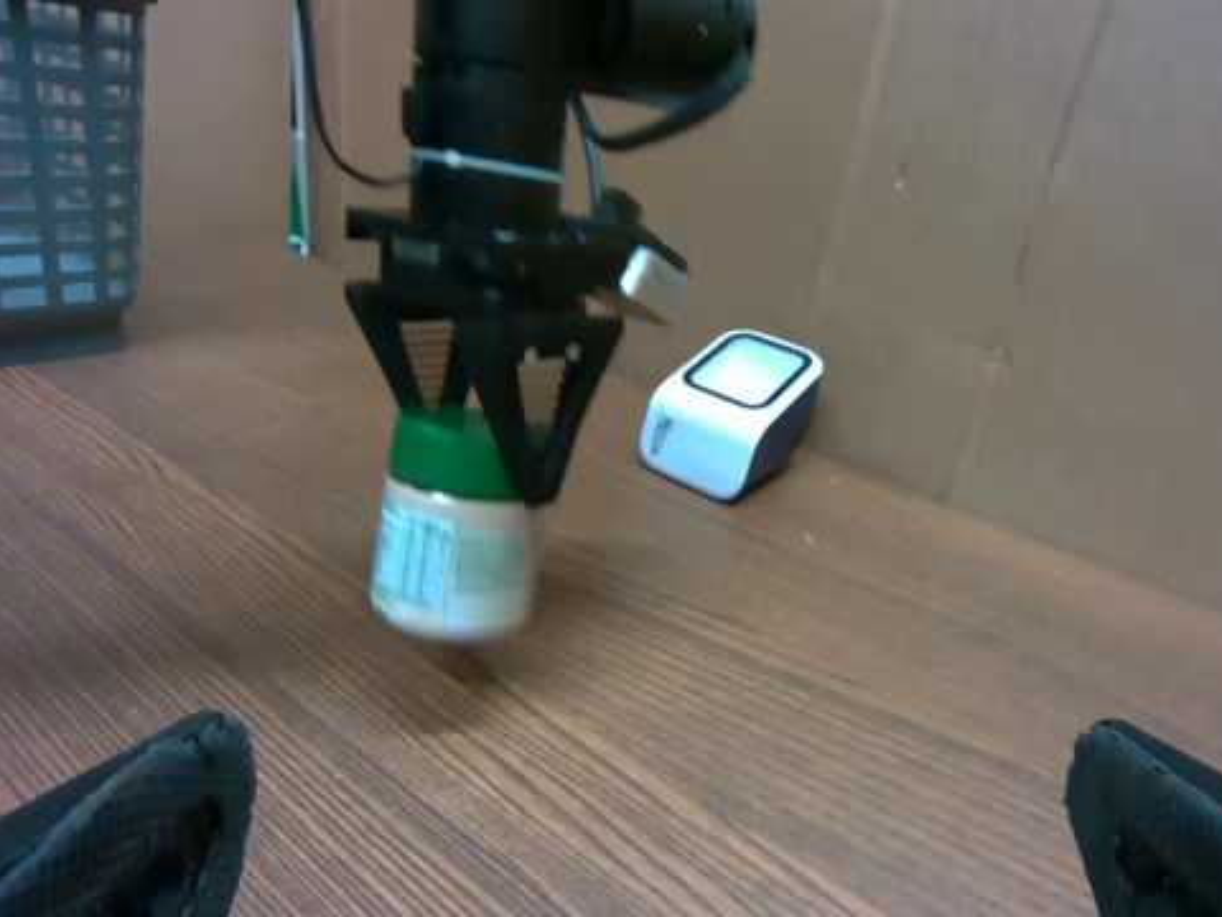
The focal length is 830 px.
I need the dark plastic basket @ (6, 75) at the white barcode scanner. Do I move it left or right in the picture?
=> right
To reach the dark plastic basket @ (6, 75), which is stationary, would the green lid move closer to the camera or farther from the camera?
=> farther
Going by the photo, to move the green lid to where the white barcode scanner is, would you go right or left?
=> right
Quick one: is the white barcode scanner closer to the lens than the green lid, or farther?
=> farther
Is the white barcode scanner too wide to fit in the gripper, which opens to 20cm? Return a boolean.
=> false
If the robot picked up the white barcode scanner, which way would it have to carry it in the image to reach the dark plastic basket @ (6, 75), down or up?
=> up
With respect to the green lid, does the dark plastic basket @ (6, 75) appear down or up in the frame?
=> up
